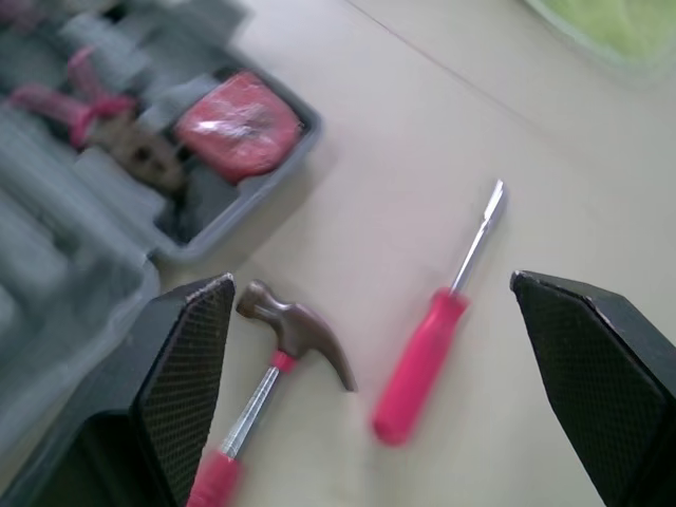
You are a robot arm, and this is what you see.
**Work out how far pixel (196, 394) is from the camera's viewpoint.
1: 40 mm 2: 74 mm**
2: 74 mm

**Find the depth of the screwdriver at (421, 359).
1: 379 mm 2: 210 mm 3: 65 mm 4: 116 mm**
2: 210 mm

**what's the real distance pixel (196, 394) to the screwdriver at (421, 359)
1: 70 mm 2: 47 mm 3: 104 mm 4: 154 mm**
4: 154 mm

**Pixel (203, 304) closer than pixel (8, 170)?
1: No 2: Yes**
2: Yes

